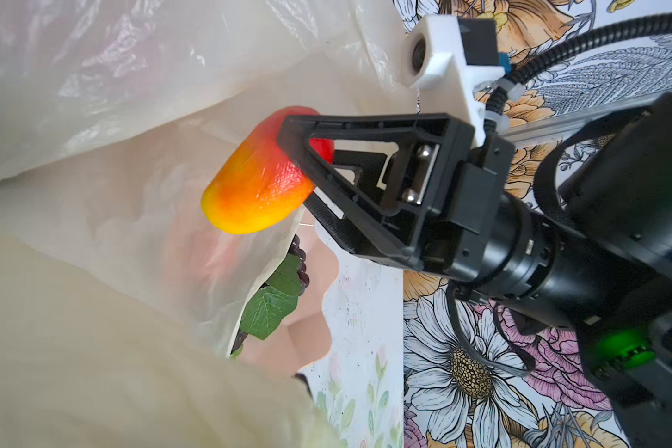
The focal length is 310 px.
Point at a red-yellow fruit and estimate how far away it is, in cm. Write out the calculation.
Position in the image: (256, 185)
Endpoints: (239, 146), (304, 202)
Span in pixels = sqrt((304 - 239)^2 + (202 - 146)^2) = 86 px
Real span: about 4.5 cm
Depth = focal length * real span / span in pixels = 310 * 4.5 / 86 = 16.2 cm
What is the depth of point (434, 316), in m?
0.793
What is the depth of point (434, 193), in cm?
14.0
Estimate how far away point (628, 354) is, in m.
0.156
